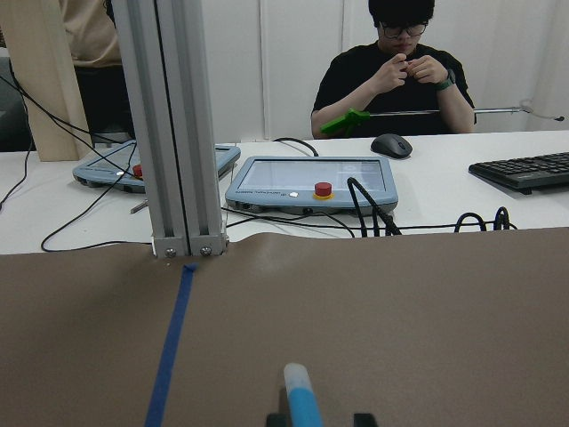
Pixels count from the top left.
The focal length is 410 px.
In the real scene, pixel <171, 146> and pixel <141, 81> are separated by 6 centimetres, point to point.
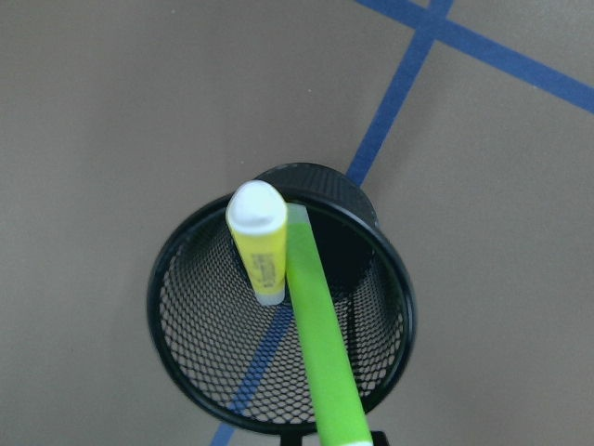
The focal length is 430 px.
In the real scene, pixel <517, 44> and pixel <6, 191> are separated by 28 centimetres, point to point.
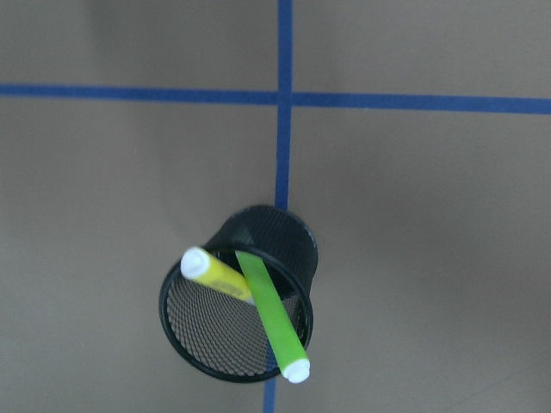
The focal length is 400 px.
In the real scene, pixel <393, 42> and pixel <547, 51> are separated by 10 centimetres, point to point.
